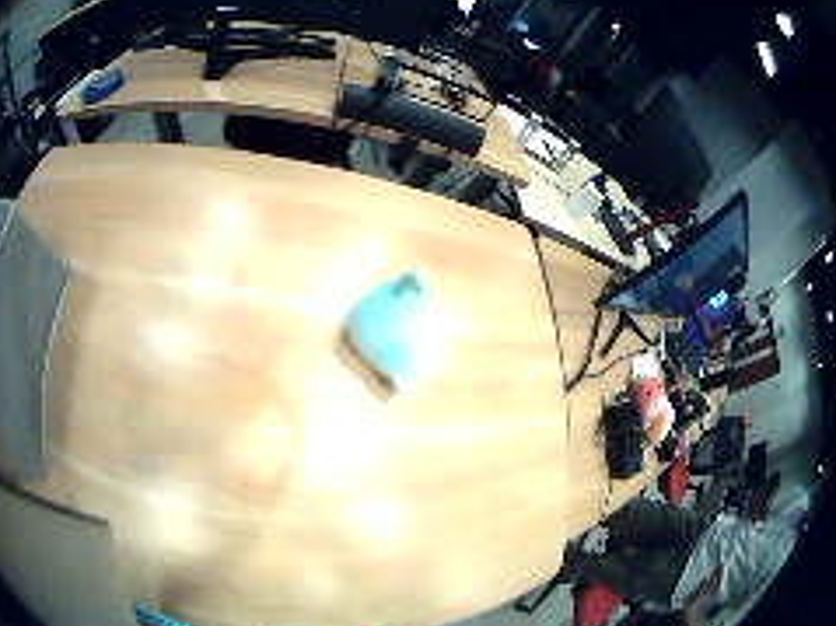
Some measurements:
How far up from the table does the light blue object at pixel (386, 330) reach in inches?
It stands 3.6 inches high.
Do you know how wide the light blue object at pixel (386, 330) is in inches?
Looks like 3.6 inches.
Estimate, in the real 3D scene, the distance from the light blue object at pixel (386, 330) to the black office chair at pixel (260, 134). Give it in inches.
About 32.2 inches, straight-line.
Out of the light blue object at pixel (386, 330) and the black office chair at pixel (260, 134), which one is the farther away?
The black office chair is farther.
